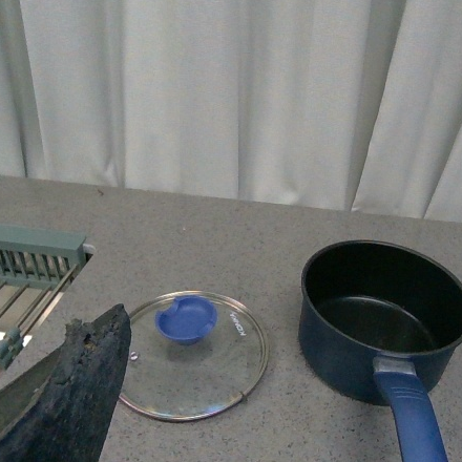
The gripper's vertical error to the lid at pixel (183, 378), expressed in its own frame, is 258 mm down.
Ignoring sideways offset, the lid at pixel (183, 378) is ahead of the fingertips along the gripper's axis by 215 mm.
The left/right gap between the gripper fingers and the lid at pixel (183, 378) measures 89 mm left.
